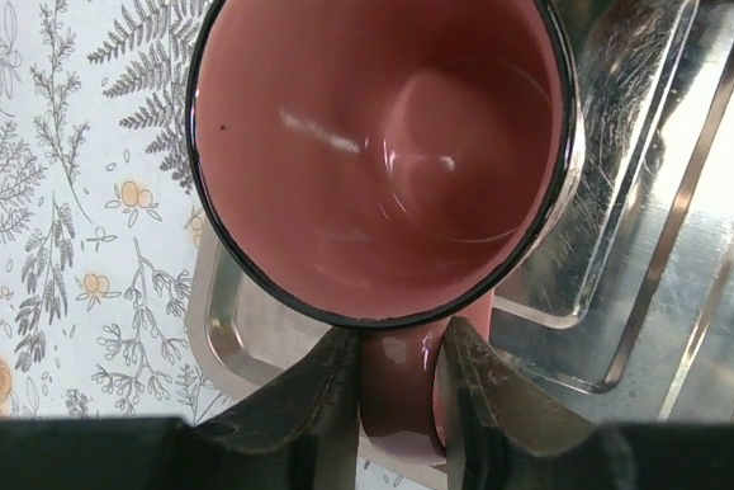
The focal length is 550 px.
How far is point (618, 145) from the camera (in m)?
0.207
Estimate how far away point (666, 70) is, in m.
0.199
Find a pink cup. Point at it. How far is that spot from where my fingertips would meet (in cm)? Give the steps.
Where the fingertips would meet: pixel (410, 328), depth ≈ 14.9 cm
Pink cup: pixel (383, 113), depth ≈ 16.7 cm
Ahead = object depth - fingertip depth = 16.7 - 14.9 = 1.8 cm
Right of the fingertips ≈ -0.9 cm
Down from the fingertips ≈ -6.3 cm
Total distance = √(ahead² + right² + down²) = √(1.8² + (-0.9)² + (-6.3)²) = 6.6 cm
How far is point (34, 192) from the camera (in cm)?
30.0
